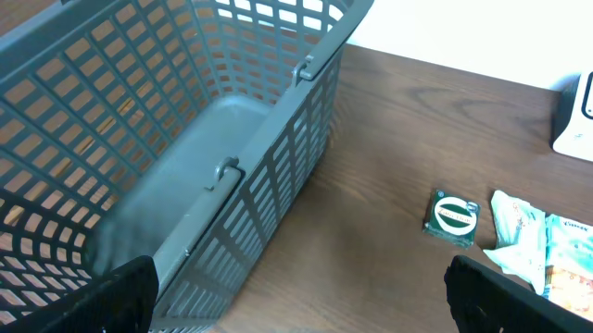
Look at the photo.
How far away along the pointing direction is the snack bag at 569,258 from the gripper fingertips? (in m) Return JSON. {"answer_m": 0.217}
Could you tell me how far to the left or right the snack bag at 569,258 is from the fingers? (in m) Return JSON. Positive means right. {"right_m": 0.341}
